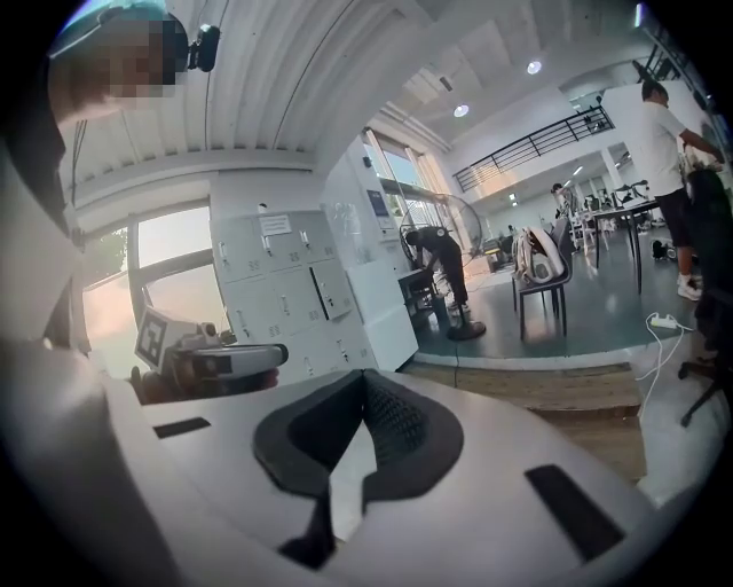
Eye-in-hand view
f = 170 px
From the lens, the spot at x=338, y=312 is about 52.5in away.
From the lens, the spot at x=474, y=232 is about 187.7in away.
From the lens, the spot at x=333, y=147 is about 64.9in away.
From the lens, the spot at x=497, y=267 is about 155.9in away.
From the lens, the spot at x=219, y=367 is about 5.3in away.
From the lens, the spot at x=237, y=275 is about 37.8in away.
